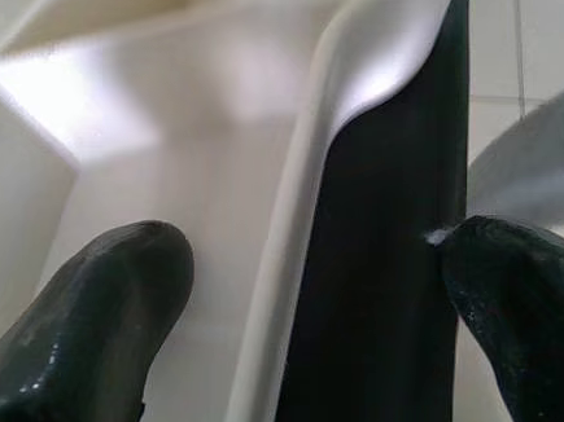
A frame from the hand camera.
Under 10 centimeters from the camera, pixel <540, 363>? Yes
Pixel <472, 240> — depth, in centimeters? 9.0 centimeters
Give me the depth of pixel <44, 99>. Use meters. 0.113 meters
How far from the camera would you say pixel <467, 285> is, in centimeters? 9.3 centimeters
